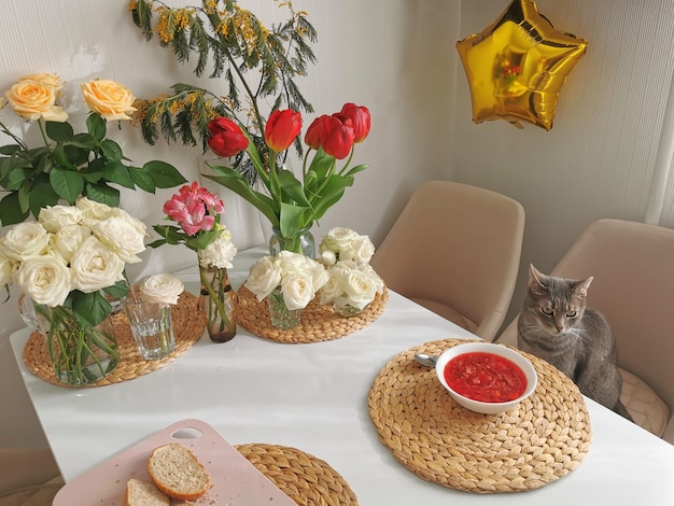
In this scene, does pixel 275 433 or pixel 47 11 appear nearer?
pixel 275 433

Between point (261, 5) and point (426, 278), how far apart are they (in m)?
0.96

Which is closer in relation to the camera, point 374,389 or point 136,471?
point 136,471

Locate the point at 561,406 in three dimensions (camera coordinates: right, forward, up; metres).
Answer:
(0.38, 0.93, -0.26)

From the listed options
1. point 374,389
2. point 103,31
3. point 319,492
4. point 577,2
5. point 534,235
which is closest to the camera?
point 319,492

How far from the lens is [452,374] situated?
3.16ft

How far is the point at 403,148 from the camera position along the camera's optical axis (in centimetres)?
185

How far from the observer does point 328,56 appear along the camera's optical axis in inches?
60.9

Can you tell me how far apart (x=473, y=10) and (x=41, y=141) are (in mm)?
1303

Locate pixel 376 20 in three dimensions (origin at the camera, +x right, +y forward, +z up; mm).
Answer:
(115, 1610, 680)

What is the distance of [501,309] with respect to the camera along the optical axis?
1516 millimetres

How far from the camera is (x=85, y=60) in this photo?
3.88ft

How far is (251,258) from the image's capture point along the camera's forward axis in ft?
4.87

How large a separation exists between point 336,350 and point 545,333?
0.52 m

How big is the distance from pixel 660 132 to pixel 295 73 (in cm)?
94

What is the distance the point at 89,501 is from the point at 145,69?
0.92 metres

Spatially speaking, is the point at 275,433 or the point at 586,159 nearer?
the point at 275,433

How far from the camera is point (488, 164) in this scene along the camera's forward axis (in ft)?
6.10

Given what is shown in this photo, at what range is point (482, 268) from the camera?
5.37 ft

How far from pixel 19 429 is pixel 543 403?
48.5 inches

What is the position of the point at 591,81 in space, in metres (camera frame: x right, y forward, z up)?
(0.69, 1.50, 0.47)

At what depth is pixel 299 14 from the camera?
4.27 feet

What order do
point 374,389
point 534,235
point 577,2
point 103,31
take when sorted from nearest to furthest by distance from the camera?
1. point 374,389
2. point 103,31
3. point 577,2
4. point 534,235
